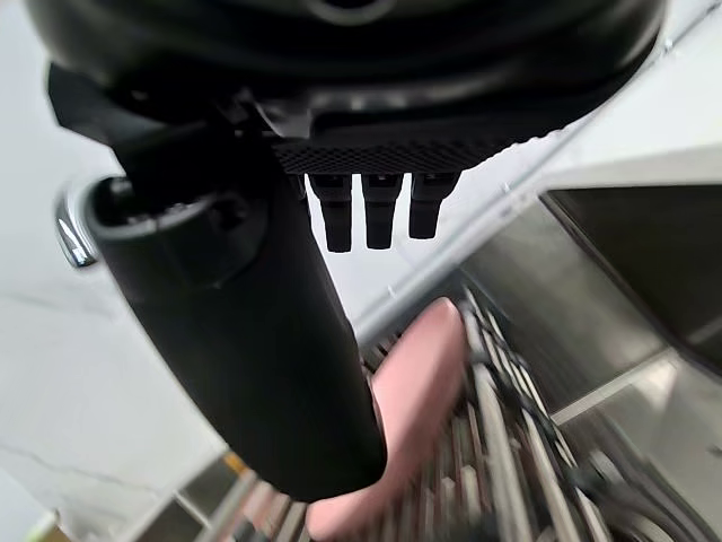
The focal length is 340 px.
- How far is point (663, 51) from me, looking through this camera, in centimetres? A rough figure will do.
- 39 centimetres
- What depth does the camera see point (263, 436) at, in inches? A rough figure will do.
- 3 inches
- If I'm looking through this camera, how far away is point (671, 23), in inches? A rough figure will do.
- 15 inches
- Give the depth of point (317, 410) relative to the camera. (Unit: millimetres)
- 69 millimetres
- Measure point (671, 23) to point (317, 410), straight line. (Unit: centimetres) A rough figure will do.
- 58 centimetres
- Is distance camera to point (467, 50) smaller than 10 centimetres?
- yes
